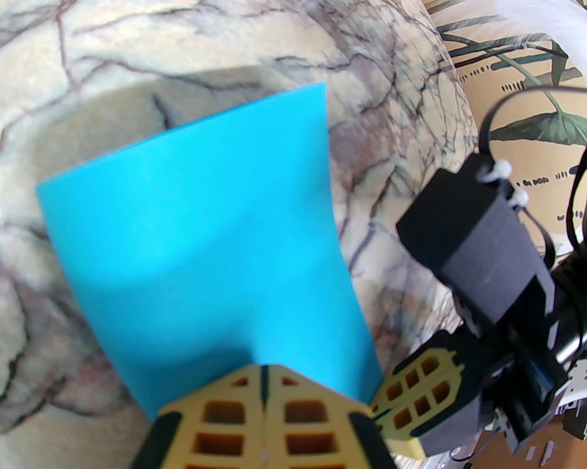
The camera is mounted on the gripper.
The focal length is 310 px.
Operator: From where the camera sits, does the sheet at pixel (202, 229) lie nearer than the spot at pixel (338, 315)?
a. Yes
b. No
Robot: a. Yes
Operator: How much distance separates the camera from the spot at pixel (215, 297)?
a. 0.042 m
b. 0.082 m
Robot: b. 0.082 m
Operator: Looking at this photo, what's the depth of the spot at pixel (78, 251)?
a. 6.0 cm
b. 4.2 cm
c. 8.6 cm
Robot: a. 6.0 cm
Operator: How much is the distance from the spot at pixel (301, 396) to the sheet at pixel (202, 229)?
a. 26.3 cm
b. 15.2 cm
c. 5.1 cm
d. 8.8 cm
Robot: c. 5.1 cm
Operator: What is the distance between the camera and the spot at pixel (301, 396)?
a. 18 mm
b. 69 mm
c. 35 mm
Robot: b. 69 mm
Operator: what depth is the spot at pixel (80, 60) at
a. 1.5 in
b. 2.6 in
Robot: b. 2.6 in
